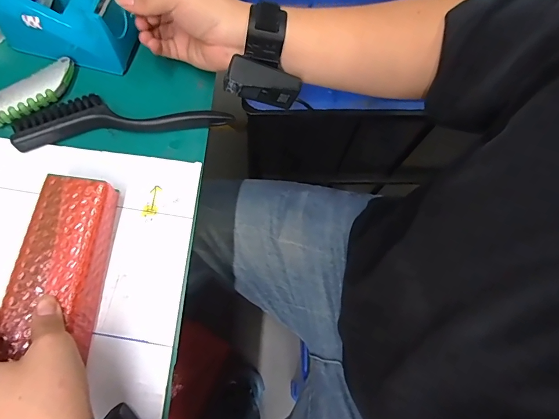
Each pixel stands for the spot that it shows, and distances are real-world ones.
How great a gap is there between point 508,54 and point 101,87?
15.41 inches

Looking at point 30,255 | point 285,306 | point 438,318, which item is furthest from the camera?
point 285,306

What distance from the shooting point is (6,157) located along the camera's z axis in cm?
35.8

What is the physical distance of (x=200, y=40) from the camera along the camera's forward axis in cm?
35.0

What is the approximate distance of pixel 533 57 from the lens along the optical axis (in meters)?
0.210

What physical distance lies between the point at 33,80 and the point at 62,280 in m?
0.224

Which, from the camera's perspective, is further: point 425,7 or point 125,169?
point 125,169

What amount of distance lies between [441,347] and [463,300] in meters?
0.040

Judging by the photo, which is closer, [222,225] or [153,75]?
[153,75]

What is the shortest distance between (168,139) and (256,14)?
5.92 inches

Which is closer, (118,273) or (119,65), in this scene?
(118,273)

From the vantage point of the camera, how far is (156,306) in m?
0.327

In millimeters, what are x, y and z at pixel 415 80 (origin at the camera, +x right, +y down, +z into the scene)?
(130, -123, 357)

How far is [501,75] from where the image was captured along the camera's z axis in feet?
0.806

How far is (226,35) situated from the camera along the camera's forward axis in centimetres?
33.9

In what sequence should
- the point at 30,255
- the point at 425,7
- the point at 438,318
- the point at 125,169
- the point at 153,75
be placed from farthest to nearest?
the point at 153,75
the point at 125,169
the point at 425,7
the point at 30,255
the point at 438,318

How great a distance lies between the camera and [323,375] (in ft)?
1.631

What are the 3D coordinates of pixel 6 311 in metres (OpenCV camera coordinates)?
(-0.218, 0.082, 0.280)

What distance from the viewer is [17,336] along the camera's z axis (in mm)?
276

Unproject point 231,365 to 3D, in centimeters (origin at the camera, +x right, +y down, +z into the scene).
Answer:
(-12.4, 39.5, 91.9)

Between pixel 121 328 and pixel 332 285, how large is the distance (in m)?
0.271

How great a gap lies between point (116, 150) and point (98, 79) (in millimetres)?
102

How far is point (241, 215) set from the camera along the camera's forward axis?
1.818ft
